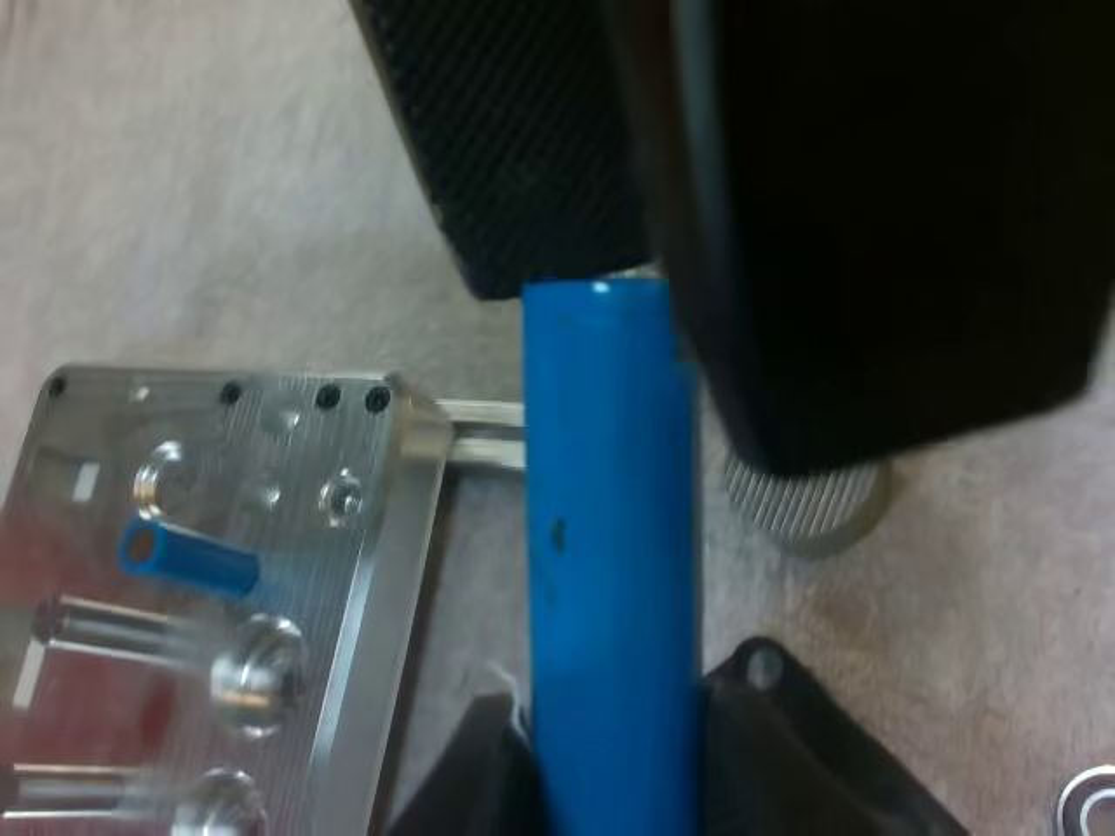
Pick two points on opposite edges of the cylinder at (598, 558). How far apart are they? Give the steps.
True size ≈ 1.4 cm
Endpoints: (531, 560), (700, 556)
Size in pixels = √((700 − 531)² + (560 − 556)²) = 169 px
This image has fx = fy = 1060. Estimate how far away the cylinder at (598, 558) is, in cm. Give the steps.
Depth = focal length × true size / size in pixels = 1060 × 1.4 / 169 = 8.8 cm
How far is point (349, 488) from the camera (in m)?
0.36
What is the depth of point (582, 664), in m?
0.08
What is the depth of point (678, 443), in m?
0.08
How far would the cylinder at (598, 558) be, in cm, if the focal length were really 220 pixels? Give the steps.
Depth = focal length × true size / size in pixels = 220 × 1.4 / 169 = 1.8 cm
